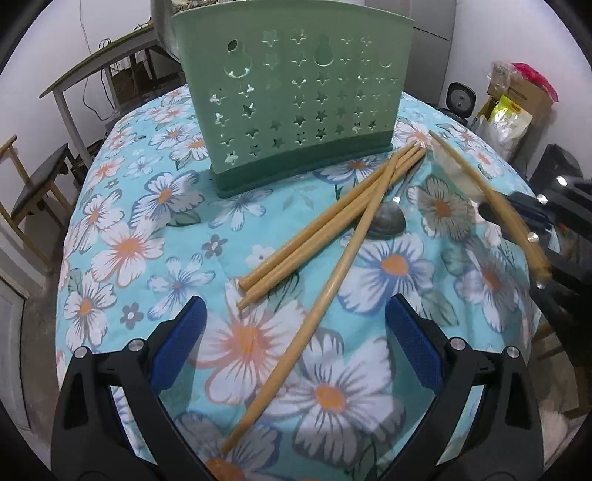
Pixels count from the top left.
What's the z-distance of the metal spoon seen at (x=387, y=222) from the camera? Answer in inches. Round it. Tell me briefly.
Approximately 6 inches.
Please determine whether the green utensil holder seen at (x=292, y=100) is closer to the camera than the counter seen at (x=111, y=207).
yes
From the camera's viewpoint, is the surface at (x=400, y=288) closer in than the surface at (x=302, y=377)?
no
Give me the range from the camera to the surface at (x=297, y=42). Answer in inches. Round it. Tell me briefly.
Maybe 4 inches.
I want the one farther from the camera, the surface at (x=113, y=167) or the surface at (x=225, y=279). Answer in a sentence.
It's the surface at (x=113, y=167).
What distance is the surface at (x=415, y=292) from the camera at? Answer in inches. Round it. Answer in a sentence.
The camera is 5 inches from the surface at (x=415, y=292).
